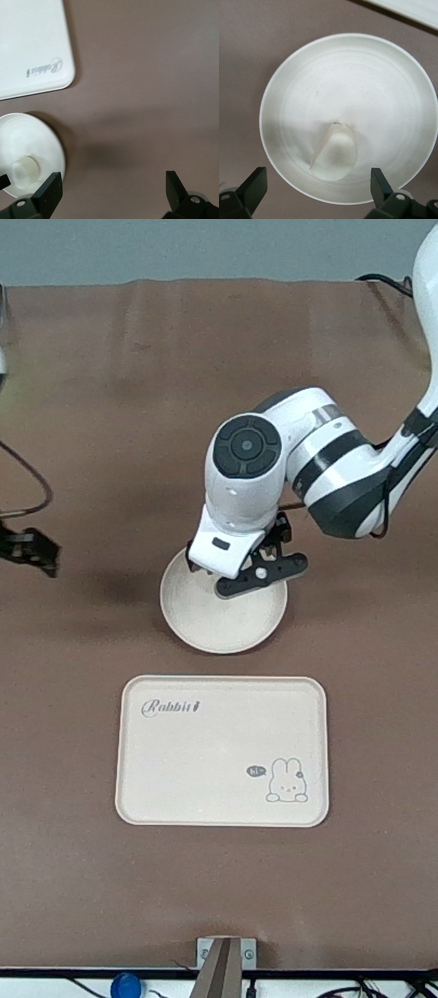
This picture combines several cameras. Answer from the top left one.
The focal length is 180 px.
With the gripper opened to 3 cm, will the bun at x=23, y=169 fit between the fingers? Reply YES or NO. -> NO
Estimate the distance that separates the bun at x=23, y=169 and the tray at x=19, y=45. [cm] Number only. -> 26.0
